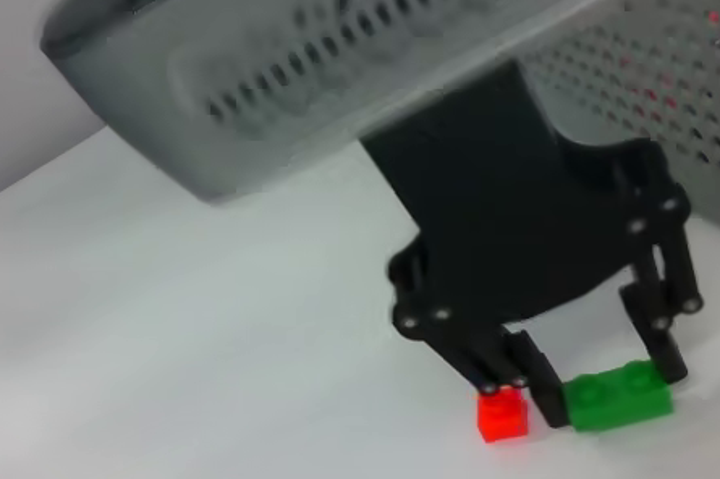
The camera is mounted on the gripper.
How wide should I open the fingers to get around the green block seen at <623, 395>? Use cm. Around 1.8cm
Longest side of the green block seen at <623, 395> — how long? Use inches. Around 1.2in
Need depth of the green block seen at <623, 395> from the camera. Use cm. Around 31.8cm
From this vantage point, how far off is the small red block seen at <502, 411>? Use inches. Around 13.3in
